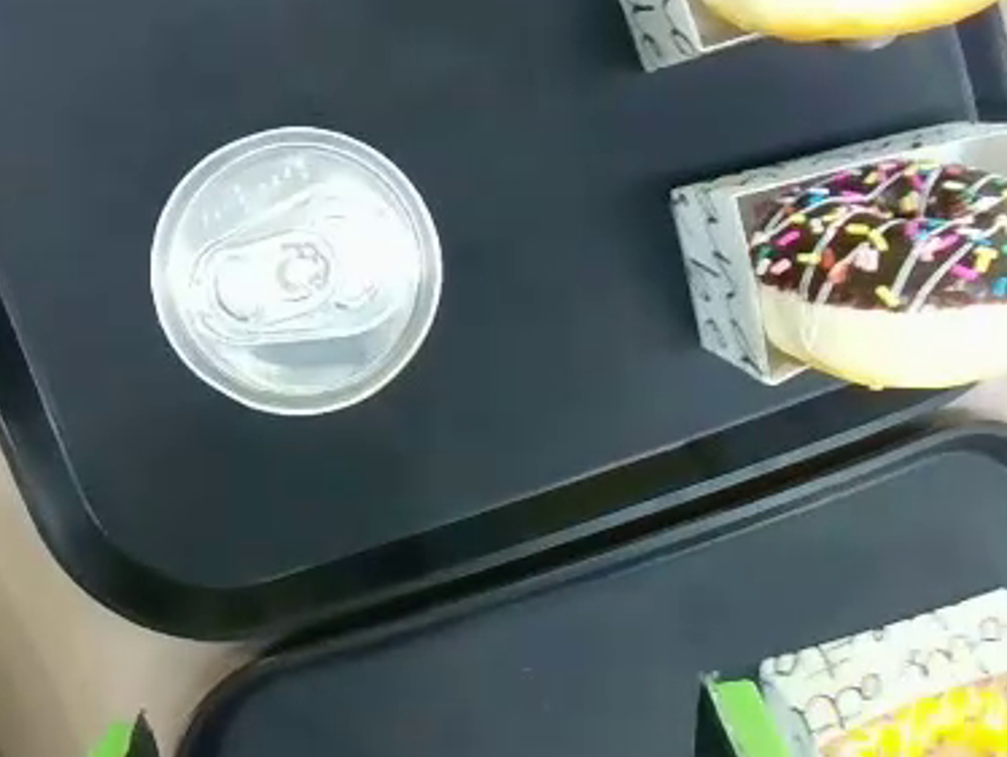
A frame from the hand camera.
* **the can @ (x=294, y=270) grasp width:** 0.09 m
